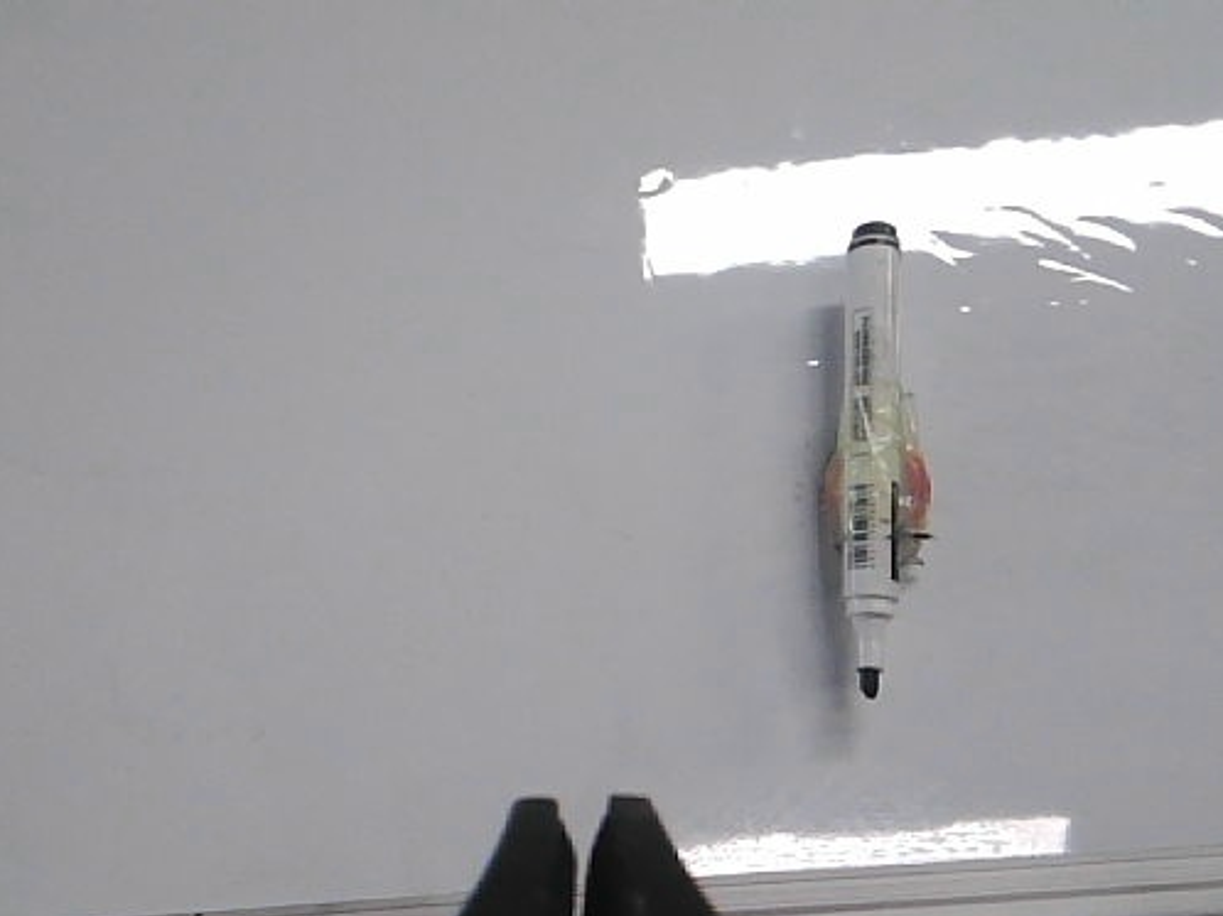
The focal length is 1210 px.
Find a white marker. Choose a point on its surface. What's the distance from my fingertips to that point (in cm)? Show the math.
Where the fingertips would meet: pixel (576, 884), depth ≈ 11.6 cm
White marker: pixel (882, 521), depth ≈ 32.2 cm
Forward = object depth - fingertip depth = 32.2 - 11.6 = 20.6 cm
Right of the fingertips ≈ 8.1 cm
Down from the fingertips ≈ -3.8 cm
Straight-line distance = √(forward² + right² + down²) = √(20.6² + 8.1² + (-3.8)²) = 22.5 cm
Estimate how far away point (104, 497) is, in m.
0.34
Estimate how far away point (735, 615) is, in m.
0.34
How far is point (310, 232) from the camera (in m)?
0.37
